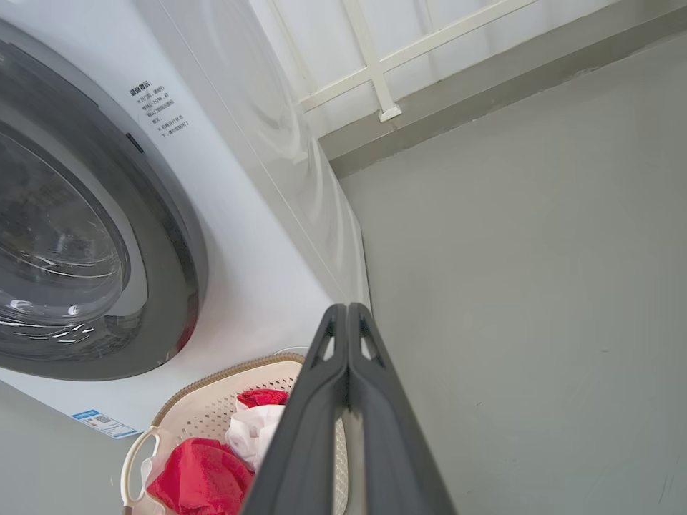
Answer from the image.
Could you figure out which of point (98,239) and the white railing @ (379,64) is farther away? That would be the white railing @ (379,64).
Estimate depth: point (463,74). 120.6cm from the camera.
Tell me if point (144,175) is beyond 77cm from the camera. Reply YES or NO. NO
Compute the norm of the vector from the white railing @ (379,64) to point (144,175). About 98.7cm, straight-line.
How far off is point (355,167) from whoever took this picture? The camera is 117.8cm from point (355,167).
